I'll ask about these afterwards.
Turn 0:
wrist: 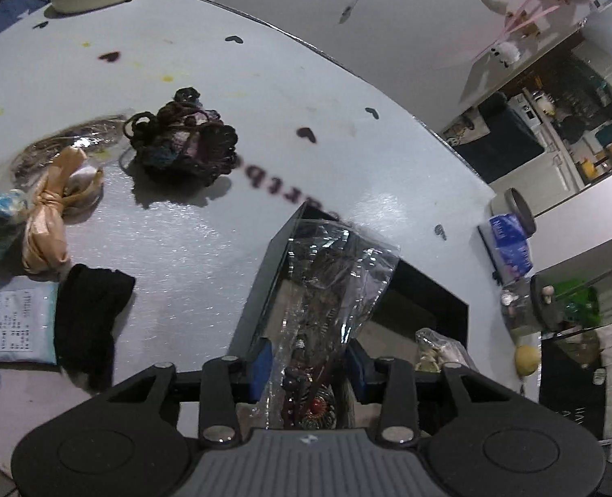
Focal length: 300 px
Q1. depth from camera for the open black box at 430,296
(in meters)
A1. About 0.276 m.

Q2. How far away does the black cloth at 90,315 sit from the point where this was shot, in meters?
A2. About 0.160 m.

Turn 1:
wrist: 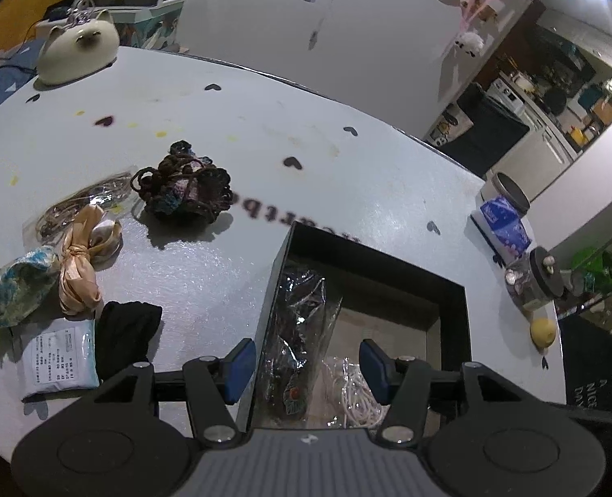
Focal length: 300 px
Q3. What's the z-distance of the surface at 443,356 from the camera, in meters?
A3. About 0.284 m.

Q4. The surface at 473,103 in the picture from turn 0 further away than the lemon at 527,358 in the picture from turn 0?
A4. Yes.

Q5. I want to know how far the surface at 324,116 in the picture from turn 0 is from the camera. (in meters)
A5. About 0.399 m.

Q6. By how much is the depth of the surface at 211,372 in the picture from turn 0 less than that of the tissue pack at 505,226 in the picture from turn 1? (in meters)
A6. 0.371 m.

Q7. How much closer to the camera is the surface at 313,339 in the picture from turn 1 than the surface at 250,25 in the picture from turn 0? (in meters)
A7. 0.179 m.

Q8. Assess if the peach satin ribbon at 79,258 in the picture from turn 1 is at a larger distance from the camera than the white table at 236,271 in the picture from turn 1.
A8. No.

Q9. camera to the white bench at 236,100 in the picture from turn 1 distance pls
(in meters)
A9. About 0.462 m.

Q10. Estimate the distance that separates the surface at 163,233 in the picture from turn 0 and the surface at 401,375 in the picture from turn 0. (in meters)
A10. About 0.216 m.

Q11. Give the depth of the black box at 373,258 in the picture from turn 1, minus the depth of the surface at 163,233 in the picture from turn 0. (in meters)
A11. 0.052 m.

